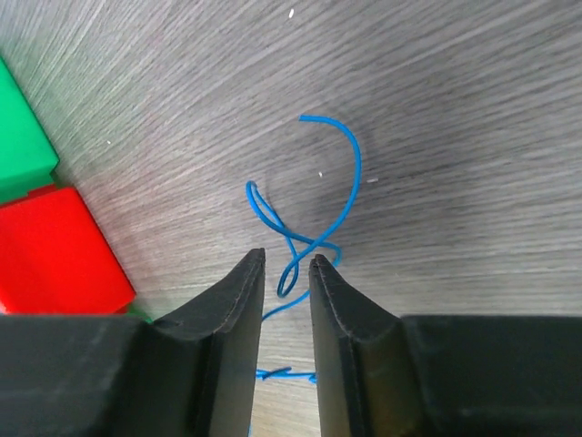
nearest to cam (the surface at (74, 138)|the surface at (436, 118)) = surface at (436, 118)
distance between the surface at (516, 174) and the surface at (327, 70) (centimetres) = 6.8
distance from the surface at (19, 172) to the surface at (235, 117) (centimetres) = 19.5
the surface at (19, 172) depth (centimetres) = 25.0
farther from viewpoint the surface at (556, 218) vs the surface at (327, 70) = surface at (327, 70)
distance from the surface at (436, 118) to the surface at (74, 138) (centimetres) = 24.2
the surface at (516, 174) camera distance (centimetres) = 10.2
